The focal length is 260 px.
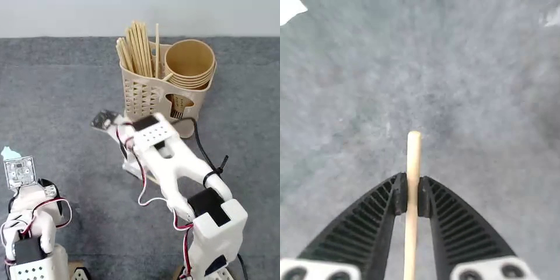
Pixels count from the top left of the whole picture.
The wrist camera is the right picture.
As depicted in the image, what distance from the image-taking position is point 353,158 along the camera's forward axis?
0.143 meters

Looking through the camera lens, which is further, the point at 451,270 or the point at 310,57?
the point at 310,57

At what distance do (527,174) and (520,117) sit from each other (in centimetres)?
3.6

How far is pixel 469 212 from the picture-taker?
3.90 inches

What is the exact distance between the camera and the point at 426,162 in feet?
0.476

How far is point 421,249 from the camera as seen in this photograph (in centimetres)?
17.3

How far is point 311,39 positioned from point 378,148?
6.0cm

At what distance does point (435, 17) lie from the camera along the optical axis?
11.4 cm

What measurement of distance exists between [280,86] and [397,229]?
0.103 metres

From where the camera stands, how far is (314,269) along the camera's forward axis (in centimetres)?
7.2

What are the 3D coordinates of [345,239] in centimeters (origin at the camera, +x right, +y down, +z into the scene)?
(-2.4, 3.2, 8.6)

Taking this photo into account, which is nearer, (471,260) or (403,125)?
(471,260)

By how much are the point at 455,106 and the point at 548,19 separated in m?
0.056

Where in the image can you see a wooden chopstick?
(414,157)

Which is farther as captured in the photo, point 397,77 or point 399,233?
point 399,233

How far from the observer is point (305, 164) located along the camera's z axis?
0.472ft

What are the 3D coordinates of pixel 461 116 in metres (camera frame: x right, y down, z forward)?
(0.021, -0.012, 0.134)

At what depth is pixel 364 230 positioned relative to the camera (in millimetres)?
91
